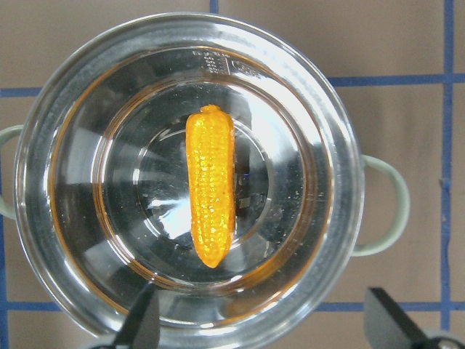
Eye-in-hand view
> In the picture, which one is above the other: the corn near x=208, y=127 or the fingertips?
The corn near x=208, y=127.
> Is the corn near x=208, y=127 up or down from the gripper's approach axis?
Up.
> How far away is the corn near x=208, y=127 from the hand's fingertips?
Approximately 6.0 inches.
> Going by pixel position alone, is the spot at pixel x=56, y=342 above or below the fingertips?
Below.
